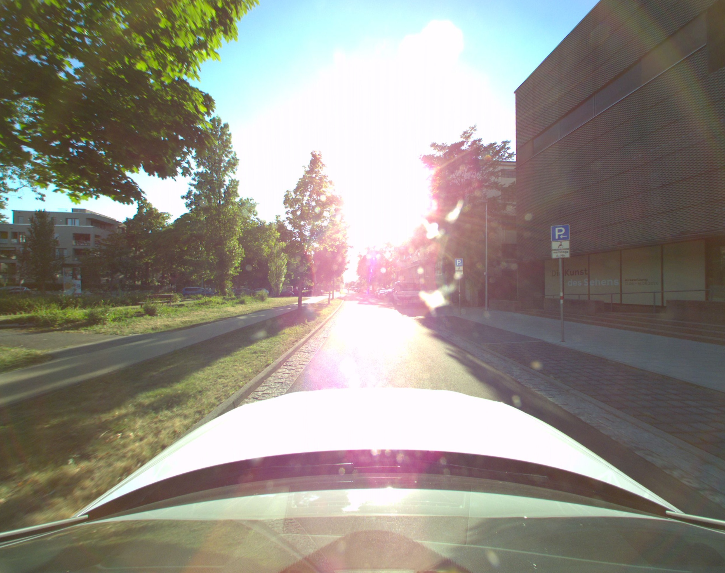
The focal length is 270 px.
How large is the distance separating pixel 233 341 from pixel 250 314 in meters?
7.35

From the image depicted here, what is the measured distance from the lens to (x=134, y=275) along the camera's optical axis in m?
59.4

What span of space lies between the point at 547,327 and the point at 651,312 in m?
5.02

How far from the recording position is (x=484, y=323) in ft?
38.0

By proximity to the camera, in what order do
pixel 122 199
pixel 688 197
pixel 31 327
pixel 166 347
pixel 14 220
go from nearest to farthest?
pixel 122 199
pixel 166 347
pixel 31 327
pixel 688 197
pixel 14 220

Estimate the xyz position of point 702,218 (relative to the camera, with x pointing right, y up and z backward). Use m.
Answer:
(11.78, 2.30, -9.53)

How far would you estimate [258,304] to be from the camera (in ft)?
68.2

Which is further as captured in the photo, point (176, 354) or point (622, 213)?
point (622, 213)

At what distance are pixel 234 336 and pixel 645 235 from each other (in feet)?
53.3

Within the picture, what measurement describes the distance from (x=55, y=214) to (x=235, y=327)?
72.9 metres

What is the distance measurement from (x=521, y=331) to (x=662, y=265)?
307 inches

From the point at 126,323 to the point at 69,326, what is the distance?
4.37 feet

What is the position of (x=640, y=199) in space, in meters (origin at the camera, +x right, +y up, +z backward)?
(11.55, 3.58, -11.49)

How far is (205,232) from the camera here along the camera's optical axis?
3013 centimetres

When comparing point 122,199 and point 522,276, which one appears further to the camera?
point 522,276

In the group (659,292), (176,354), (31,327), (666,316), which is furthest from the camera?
(659,292)

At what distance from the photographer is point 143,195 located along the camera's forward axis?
392 cm

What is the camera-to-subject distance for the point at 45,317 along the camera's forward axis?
29.0 ft

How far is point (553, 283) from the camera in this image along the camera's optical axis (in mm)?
16968

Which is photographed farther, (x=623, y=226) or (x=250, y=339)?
(x=623, y=226)

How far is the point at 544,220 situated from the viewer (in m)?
16.9

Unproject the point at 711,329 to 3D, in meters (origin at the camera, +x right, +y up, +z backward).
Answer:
(9.34, -1.19, -7.37)

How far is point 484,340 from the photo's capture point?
7.80m
